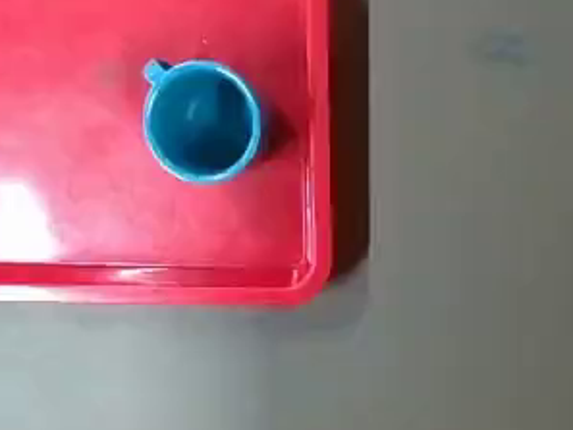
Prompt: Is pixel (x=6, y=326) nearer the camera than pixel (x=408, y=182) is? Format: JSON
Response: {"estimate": false}

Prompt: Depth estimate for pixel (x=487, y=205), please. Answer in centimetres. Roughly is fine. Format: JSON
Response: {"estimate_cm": 53}

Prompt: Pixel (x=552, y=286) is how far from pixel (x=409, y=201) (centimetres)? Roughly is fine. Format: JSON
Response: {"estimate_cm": 12}

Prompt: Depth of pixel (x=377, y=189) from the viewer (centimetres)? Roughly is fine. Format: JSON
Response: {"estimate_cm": 55}

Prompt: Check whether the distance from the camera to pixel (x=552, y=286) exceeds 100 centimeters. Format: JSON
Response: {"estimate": false}

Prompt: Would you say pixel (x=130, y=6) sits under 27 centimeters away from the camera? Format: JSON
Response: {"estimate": false}

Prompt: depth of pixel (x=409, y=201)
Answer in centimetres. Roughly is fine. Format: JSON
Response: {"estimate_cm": 54}

